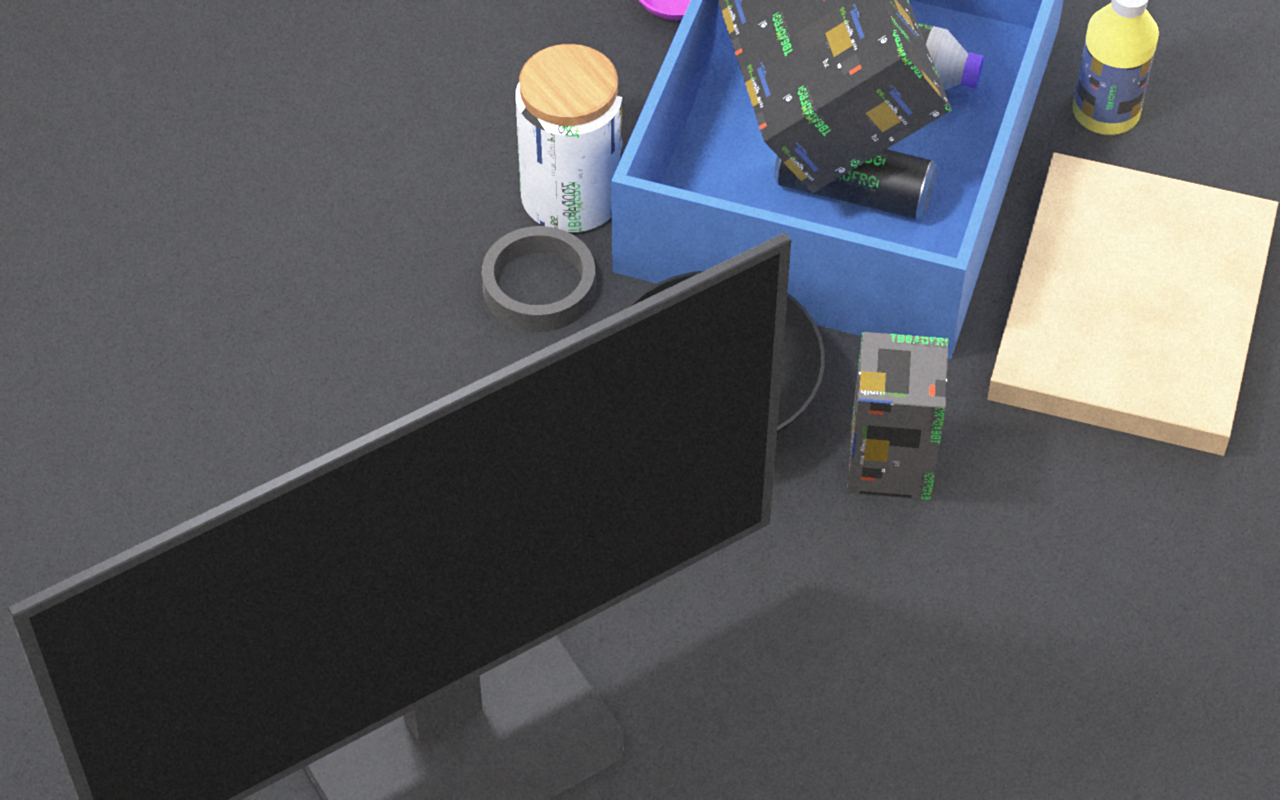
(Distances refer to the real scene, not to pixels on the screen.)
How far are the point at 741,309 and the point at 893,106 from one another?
0.473 m

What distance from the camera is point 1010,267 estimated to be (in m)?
2.292

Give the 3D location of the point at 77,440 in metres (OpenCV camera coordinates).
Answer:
(-0.462, 0.033, 2.184)

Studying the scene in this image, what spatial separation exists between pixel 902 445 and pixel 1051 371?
6.91 inches

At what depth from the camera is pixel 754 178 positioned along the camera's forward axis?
2347 mm

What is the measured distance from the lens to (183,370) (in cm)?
222.6

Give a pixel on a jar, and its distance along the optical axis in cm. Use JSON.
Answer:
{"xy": [568, 136], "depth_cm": 220.5}

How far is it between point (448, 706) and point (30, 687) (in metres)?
0.331

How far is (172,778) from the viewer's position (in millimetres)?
1828

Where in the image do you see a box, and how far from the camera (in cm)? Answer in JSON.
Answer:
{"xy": [1135, 303], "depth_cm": 223.4}

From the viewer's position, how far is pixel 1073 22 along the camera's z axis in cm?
246.2

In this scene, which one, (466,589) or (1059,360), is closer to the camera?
(466,589)

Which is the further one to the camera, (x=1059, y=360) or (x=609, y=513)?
(x=1059, y=360)

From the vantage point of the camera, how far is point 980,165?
2356 millimetres

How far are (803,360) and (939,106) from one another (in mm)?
242

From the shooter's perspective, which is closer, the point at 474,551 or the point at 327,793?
the point at 474,551

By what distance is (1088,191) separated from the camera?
7.564ft

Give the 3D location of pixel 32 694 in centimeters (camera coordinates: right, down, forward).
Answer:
(-46.7, 22.6, 204.5)

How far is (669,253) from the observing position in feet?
7.359
